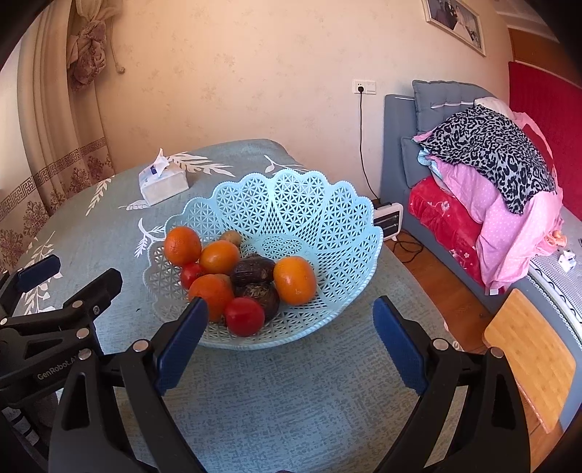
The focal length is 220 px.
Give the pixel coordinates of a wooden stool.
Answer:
(527, 356)

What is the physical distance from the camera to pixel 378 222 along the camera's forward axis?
121.4 cm

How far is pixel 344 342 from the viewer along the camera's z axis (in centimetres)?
15.4

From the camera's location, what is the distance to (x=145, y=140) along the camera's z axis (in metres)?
0.930

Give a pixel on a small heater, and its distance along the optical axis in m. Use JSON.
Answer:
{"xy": [389, 216], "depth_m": 1.233}

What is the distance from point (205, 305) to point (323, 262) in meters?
0.138

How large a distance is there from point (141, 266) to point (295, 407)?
244 millimetres

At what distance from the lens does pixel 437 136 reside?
1.026 meters

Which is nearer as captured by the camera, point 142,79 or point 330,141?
point 142,79

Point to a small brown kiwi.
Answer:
(231,237)

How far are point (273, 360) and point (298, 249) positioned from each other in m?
0.119

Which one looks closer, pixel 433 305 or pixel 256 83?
pixel 433 305

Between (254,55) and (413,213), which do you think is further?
(413,213)

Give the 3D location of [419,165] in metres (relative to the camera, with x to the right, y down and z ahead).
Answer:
(0.805, -0.450, 1.155)

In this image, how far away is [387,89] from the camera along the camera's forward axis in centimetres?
113.2

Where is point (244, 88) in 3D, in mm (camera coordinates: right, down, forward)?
(-226, -778, 957)

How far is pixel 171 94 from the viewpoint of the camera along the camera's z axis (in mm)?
848

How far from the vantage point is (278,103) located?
3.450ft

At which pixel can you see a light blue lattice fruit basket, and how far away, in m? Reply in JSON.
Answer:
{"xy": [327, 218], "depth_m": 0.238}

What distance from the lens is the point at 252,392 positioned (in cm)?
13.1

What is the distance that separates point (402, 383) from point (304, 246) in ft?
0.547
